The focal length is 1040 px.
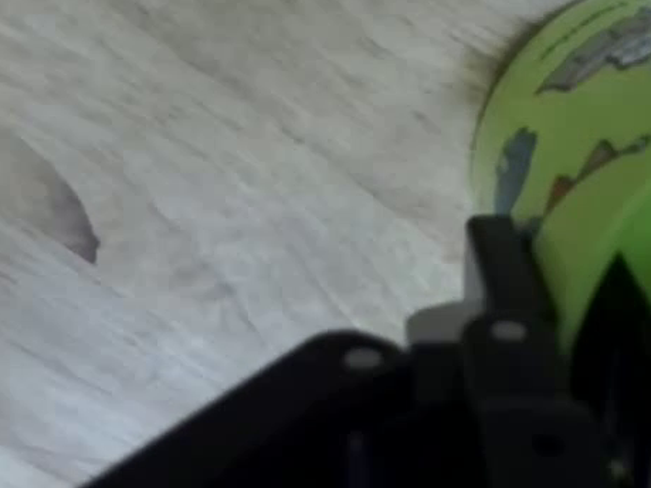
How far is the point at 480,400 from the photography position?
10.9 cm

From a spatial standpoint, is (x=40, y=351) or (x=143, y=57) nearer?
(x=143, y=57)

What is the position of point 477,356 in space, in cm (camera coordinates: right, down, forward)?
(1.8, 1.3, 12.4)

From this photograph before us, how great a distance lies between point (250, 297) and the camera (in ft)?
0.79

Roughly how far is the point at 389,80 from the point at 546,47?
0.04 metres

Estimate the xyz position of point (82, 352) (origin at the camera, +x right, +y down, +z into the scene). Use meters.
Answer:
(-0.056, 0.025, 0.246)

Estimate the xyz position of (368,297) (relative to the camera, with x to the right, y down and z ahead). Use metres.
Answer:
(0.010, 0.012, 0.243)

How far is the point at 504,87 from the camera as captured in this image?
0.691 feet

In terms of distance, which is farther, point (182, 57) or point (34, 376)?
point (34, 376)

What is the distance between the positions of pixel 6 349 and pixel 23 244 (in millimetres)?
27

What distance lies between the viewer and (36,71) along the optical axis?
0.22 m

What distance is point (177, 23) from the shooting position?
0.22 meters

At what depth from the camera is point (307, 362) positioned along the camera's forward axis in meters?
0.12

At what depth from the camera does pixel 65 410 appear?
25.1cm

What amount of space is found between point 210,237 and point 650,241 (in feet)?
0.32

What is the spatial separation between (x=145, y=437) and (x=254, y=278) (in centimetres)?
4.9

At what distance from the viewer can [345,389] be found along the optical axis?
116 millimetres

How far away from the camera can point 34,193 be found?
0.23 metres

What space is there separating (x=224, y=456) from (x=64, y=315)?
5.76 inches

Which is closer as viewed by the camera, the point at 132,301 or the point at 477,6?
the point at 477,6

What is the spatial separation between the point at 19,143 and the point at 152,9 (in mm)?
42
